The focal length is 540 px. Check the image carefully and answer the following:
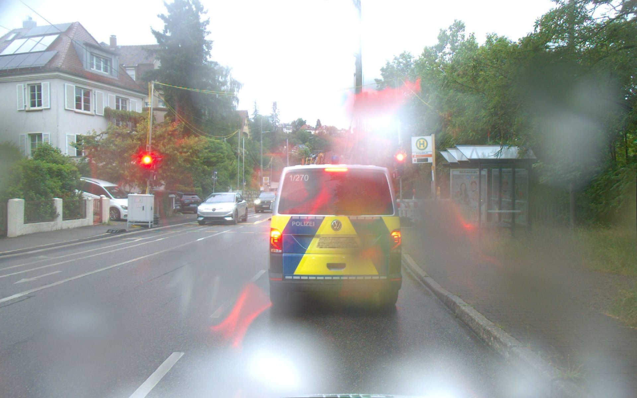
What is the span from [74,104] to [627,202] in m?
31.7

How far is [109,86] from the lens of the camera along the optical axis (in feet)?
123

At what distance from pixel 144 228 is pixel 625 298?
63.4 ft

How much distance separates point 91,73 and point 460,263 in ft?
106

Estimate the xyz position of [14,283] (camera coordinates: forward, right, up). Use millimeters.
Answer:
(8944, -5170, -1399)

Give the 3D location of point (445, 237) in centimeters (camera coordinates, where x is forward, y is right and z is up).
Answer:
(1714, 389, -129)

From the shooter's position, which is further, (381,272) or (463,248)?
(463,248)

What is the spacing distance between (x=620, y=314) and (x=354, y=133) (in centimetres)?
5228

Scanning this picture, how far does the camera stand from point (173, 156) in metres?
28.2

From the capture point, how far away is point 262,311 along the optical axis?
689 centimetres

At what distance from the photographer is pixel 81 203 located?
21747 mm

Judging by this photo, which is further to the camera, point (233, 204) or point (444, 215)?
point (233, 204)

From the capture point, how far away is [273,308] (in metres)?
6.86

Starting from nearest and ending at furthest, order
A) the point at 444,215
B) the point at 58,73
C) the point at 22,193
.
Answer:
the point at 22,193, the point at 444,215, the point at 58,73

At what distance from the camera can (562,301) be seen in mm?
7247

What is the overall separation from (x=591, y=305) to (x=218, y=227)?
18.4 m

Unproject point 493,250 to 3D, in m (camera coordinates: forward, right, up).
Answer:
(12.79, 4.06, -1.24)

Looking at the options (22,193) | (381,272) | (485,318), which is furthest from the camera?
(22,193)

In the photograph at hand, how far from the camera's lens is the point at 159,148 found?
91.9 ft

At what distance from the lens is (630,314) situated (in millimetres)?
5967

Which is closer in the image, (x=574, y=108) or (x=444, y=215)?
(x=574, y=108)

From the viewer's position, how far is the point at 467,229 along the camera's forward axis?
21039 mm

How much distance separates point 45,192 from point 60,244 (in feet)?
15.8
